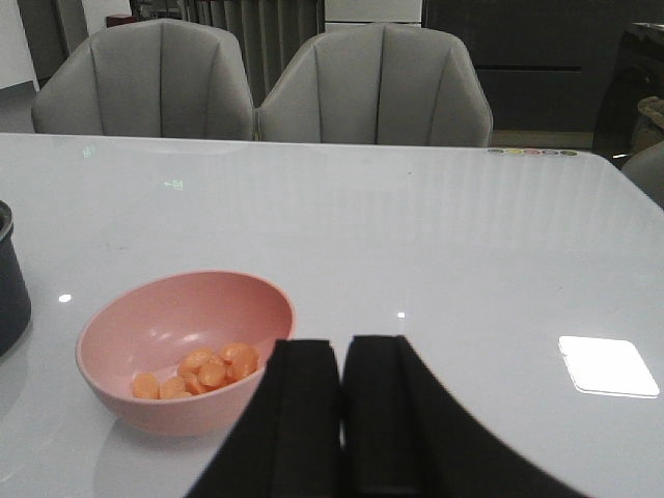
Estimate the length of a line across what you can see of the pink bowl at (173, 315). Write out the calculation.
Physical size ≈ 12.9 cm
Edge pixels: (128, 423), (226, 272)
Size in pixels = √((226 - 128)² + (423 - 272)²) = 180 px
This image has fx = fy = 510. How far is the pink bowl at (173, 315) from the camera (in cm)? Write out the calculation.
Depth = focal length × physical size / size in pixels = 510 × 12.9 / 180 = 36.5 cm
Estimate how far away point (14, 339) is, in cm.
38.9
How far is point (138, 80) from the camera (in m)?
1.117
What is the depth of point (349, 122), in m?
1.088
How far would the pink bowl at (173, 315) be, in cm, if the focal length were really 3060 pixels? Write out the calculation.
Depth = focal length × physical size / size in pixels = 3060 × 12.9 / 180 = 219.3 cm
